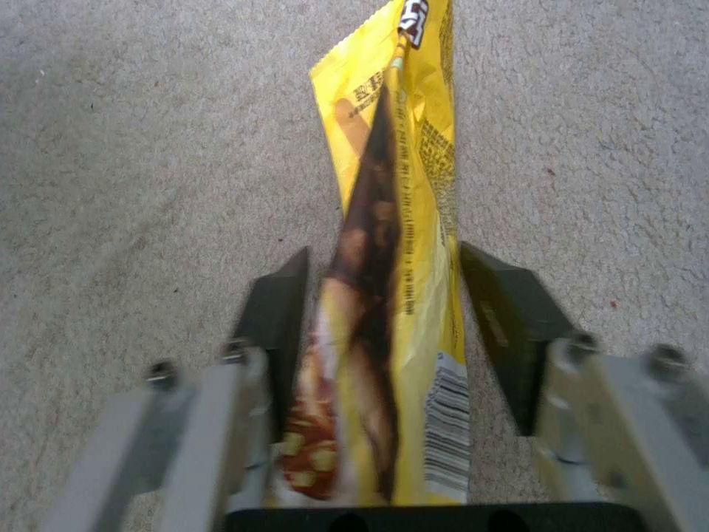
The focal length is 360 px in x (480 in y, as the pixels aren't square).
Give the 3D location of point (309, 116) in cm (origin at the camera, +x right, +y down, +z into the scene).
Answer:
(-2.3, -5.5, 17.6)

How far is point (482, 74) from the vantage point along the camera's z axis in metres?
0.18

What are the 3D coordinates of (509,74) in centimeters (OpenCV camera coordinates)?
(7.9, -7.4, 18.4)

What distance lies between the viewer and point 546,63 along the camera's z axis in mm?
185

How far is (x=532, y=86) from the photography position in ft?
0.60

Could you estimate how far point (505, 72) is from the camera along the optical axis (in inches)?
7.26

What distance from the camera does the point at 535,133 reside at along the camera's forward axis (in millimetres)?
174

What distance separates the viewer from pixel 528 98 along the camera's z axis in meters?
0.18

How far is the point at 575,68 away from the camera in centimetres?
18.4

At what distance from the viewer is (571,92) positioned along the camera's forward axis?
180 millimetres

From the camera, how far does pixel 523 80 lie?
0.599 ft
